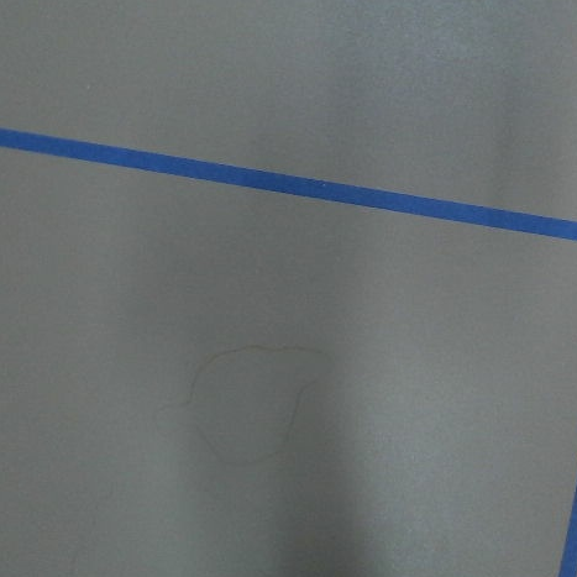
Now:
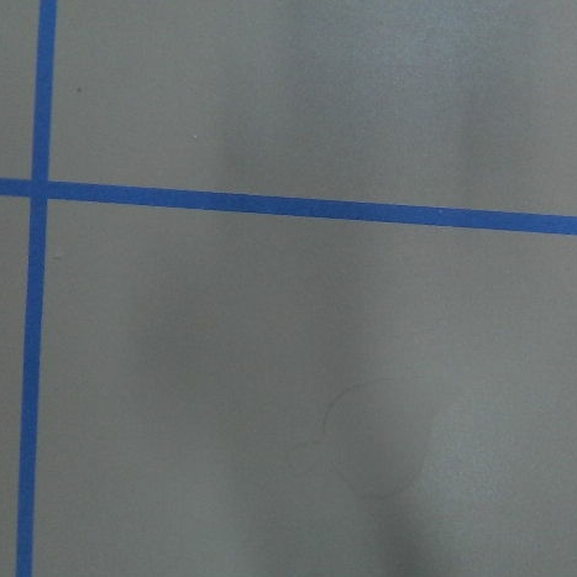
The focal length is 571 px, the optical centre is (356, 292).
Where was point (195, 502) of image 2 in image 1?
[62, 450]
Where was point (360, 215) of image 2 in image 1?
[245, 179]
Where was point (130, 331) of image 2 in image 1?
[10, 275]
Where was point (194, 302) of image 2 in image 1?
[75, 251]
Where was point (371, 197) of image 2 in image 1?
[257, 162]
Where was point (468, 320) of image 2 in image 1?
[343, 293]
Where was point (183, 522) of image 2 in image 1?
[48, 469]
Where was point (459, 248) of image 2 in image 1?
[339, 221]
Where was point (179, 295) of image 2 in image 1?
[61, 244]
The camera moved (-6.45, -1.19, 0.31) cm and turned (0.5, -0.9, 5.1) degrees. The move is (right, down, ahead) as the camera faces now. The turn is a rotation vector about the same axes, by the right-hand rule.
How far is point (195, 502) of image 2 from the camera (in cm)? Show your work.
In image 1: (62, 450)
Lens distortion: small
Corrected for the turn = (62, 450) rotated by (-0.5, 0.9, -5.1) degrees = (88, 479)
Parallax in x = 88 − 195 = -107 px
Pixels from centre = 88 − 356 = -268 px
Depth = (focal length × move right − pixels from centre × move ahead) ÷ parallax = (571 × (-6.45) − (-268) × 0.31) ÷ (-107) = (-3682.95 − (-83.08)) ÷ (-107) = -3599.87 ÷ (-107) = 33.6 cm
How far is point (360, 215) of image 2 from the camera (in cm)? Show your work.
In image 1: (245, 179)
Lens distortion: small
Corrected for the turn = (245, 179) rotated by (-0.5, 0.9, -5.1) degrees = (245, 194)
Parallax in x = 245 − 360 = -115 px
Pixels from centre = 245 − 356 = -111 px
Depth = (focal length × move right − pixels from centre × move ahead) ÷ parallax = (571 × (-6.45) − (-111) × 0.31) ÷ (-115) = (-3682.95 − (-34.41)) ÷ (-115) = -3648.54 ÷ (-115) = 31.7 cm
